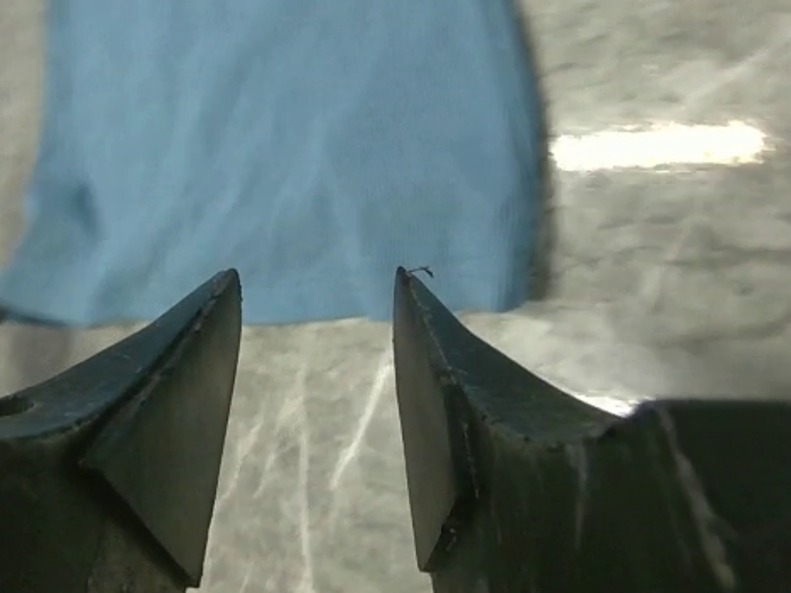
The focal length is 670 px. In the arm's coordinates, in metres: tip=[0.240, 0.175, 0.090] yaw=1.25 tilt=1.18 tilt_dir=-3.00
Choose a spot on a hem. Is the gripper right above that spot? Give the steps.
Hem: at (321, 308)
Spot straight below the gripper: (514, 286)
Error right in the image: about -0.087 m
Error up in the image: about -0.009 m
Image right, in the arm's axes = (cos(yaw), sin(yaw)) = (cos(1.25), sin(1.25)) = (0.315, 0.949)
Image up, in the arm's axes = (-sin(yaw), cos(yaw)) = (-0.949, 0.315)
Move = error right * image right + error up * image up = -0.087 * (0.315, 0.949) + (-0.009) * (-0.949, 0.315) = (-0.019, -0.085) m
Goal = tip + move = (0.240, 0.175) + (-0.019, -0.085) = (0.221, 0.090) m
Distance to move = sqrt((-0.019)^2 + (-0.085)^2) = 0.087 m
Lined up (within 0.02 m)? 0.087 >= 0.02, so no
